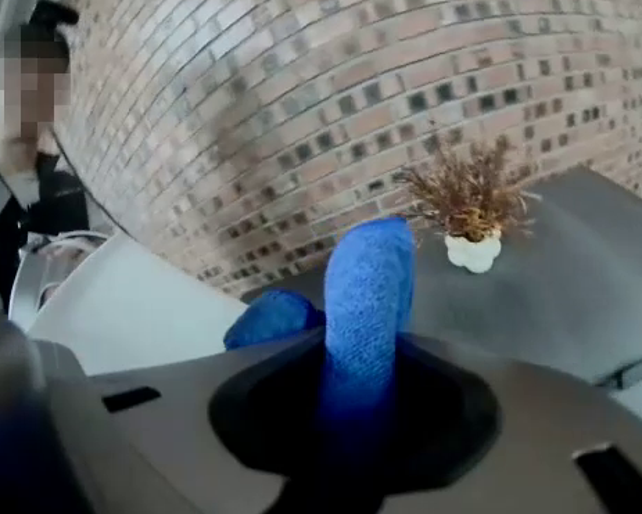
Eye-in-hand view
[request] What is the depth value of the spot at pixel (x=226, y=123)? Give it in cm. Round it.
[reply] 51
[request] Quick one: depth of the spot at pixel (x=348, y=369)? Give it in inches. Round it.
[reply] 3
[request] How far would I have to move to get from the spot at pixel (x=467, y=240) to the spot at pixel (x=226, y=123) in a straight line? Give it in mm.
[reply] 675
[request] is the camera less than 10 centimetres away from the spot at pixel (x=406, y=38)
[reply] No.
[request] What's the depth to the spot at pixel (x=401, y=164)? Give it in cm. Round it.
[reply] 51
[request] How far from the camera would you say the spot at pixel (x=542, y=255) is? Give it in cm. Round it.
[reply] 27
